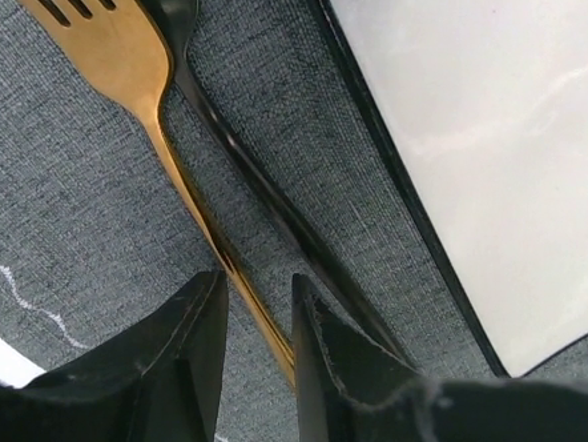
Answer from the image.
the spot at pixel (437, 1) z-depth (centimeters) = 11.8
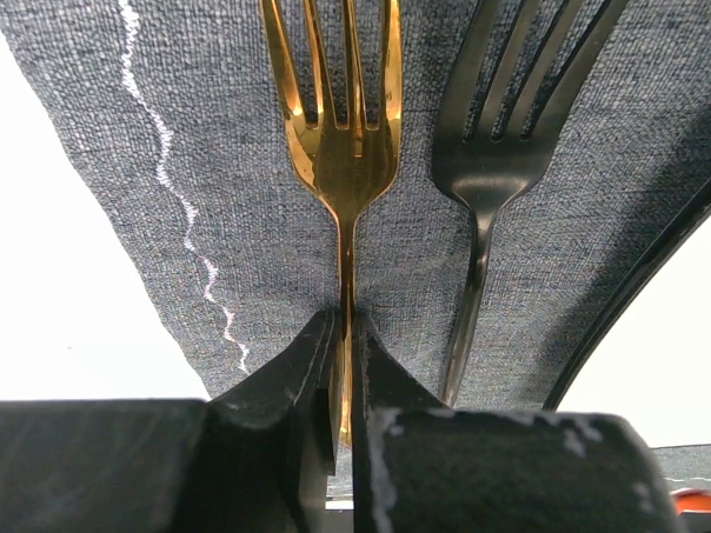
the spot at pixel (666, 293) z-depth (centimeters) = 13.8
